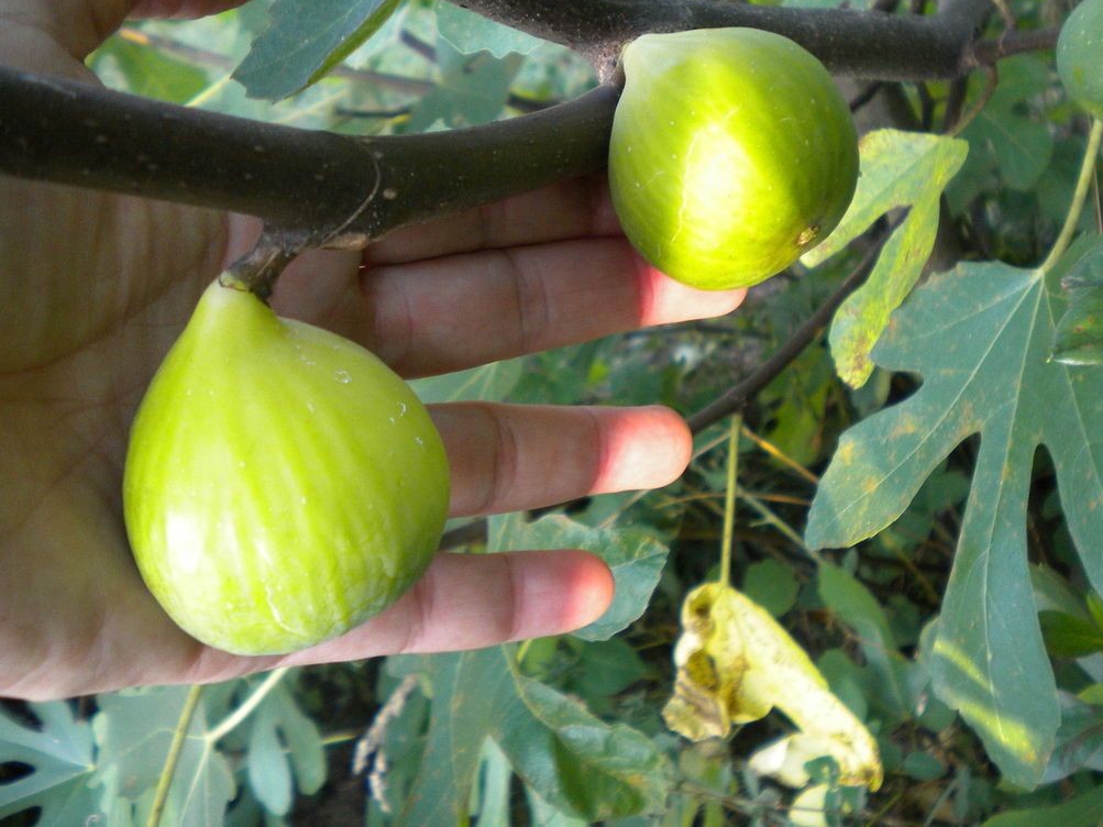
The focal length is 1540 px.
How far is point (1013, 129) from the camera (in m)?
0.506
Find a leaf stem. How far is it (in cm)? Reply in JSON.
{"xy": [730, 502], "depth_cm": 43.6}
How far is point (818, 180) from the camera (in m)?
0.289
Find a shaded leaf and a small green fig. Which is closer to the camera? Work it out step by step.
Shaded leaf: at (1008, 418), depth ≈ 37.1 cm
Small green fig: at (277, 482), depth ≈ 26.3 cm
Comparison: 26.3 < 37.1
Answer: small green fig
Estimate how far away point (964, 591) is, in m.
0.360
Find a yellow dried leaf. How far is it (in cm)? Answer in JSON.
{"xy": [757, 683], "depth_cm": 42.1}
